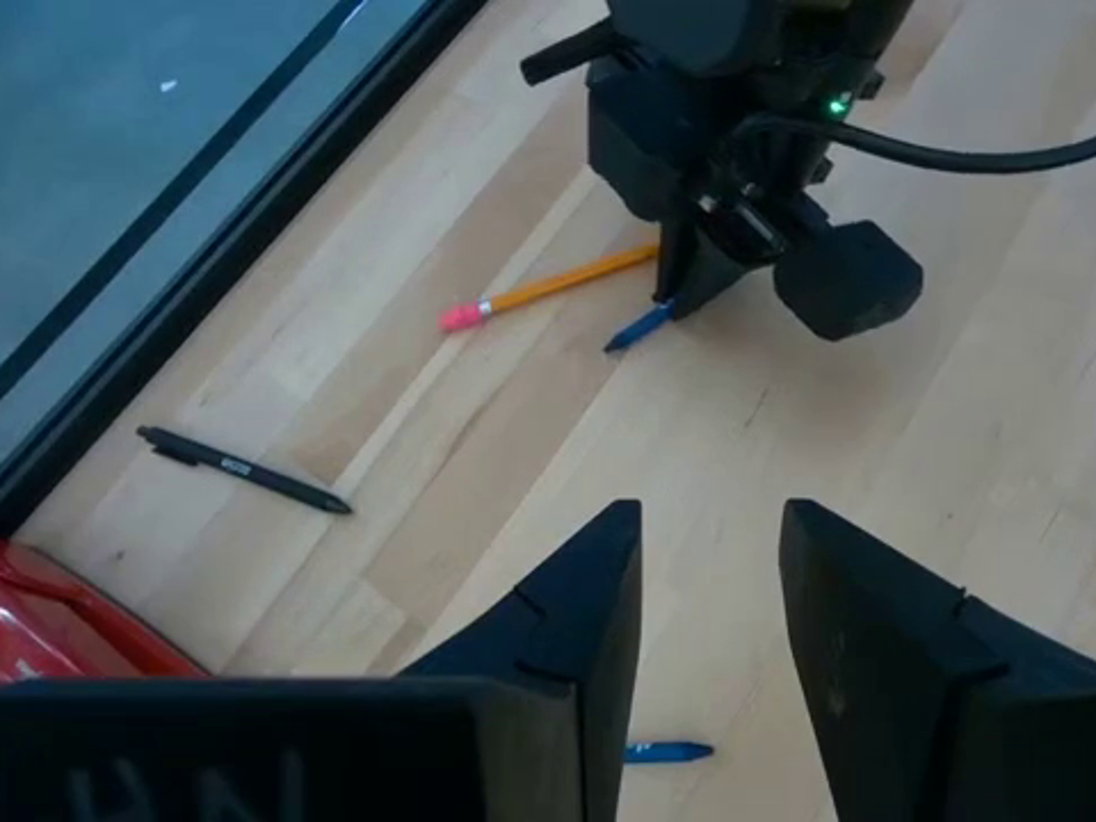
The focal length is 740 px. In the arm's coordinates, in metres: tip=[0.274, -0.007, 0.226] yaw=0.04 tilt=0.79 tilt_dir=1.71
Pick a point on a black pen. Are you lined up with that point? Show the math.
Black pen: pixel (245, 466)
Spot straight below the gripper: (725, 690)
Offset right in the image ≈ -0.254 m
Offset up in the image ≈ 0.117 m
Image right, in the arm's axes = (cos(yaw), sin(yaw)) = (cos(0.04), sin(0.04)) = (0.999, 0.040)
Image up, in the arm's axes = (-sin(yaw), cos(yaw)) = (-0.040, 0.999)
Move = offset right * image right + offset up * image up = -0.254 * (0.999, 0.040) + 0.117 * (-0.040, 0.999) = (-0.258, 0.107) m
Goal = tip + move = (0.274, -0.007) + (-0.258, 0.107) = (0.016, 0.100) m
Distance to move = sqrt((-0.258)^2 + 0.107^2) = 0.279 m
Lined up (within 0.02 m)? 0.279 >= 0.02, so no
